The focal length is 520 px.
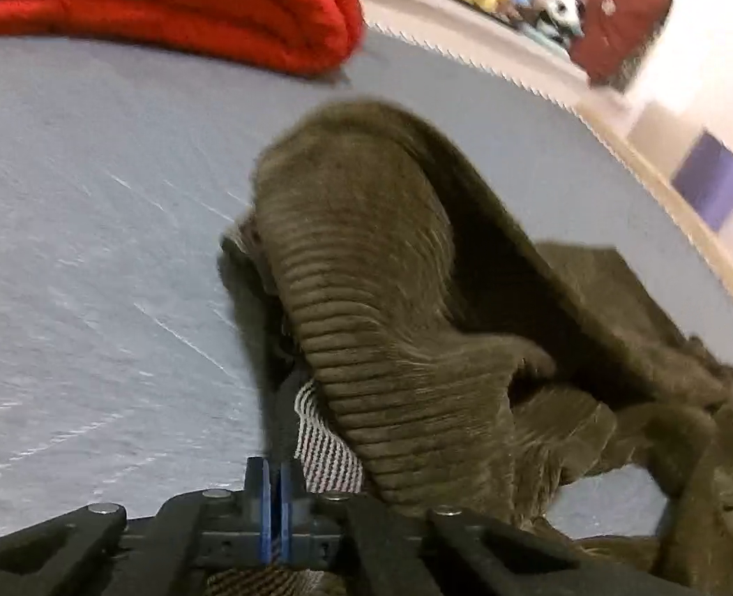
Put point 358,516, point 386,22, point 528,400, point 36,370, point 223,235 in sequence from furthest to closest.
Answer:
point 386,22 > point 223,235 > point 528,400 > point 36,370 > point 358,516

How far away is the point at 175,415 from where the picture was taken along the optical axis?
10.19 inches

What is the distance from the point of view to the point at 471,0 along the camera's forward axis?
131.3cm

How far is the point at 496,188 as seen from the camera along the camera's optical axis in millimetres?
687

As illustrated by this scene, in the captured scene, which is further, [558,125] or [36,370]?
[558,125]

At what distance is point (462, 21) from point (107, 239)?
1.214 m

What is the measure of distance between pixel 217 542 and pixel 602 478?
356mm

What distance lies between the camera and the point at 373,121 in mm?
270

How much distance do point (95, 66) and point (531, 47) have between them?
1.175 metres

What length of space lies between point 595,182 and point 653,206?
23.8cm

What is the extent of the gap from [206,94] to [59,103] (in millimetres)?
180

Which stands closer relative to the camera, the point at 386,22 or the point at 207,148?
the point at 207,148

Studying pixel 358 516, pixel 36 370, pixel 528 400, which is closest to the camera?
pixel 358 516

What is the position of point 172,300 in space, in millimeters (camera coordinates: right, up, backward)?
(-124, 0, -318)

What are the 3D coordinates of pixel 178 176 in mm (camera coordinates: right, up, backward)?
(-160, 108, -424)

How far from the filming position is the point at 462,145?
0.757m

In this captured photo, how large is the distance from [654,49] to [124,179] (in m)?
1.592

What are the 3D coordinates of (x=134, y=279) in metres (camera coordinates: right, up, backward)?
(-0.151, 0.014, -0.318)

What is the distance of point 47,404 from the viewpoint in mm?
229

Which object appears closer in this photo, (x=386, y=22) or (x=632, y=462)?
(x=632, y=462)

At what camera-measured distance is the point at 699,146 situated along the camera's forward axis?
122.3 cm

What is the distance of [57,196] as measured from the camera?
0.346 m

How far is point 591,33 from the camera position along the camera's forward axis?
4.439 ft
